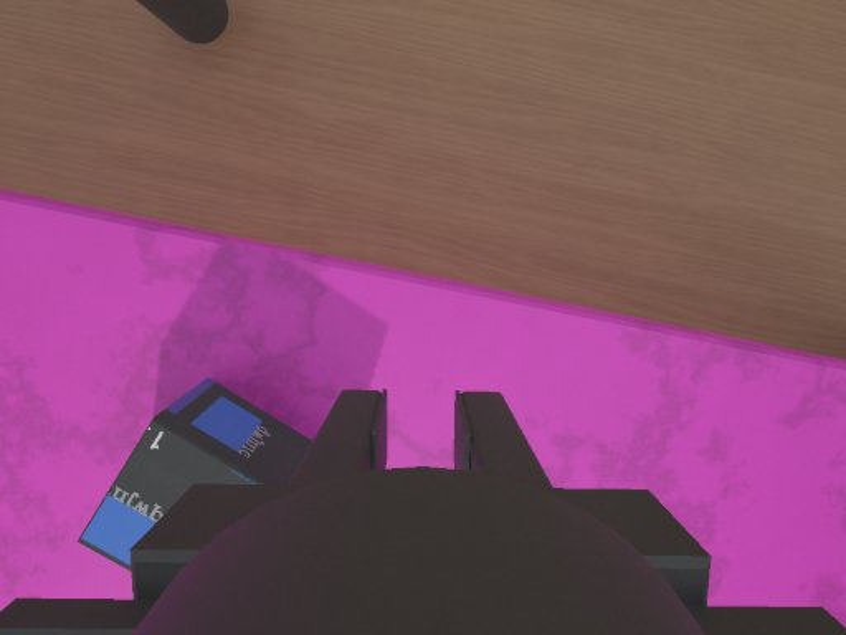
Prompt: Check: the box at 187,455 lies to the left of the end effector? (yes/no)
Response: Yes.

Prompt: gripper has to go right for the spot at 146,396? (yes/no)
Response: No.

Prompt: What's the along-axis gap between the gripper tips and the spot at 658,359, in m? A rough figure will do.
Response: About 0.07 m.

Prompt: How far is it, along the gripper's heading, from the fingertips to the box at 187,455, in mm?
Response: About 17 mm.

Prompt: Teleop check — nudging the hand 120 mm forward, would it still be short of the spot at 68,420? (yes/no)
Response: No.

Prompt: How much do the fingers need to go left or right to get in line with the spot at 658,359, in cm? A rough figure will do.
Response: Right: 10 cm.

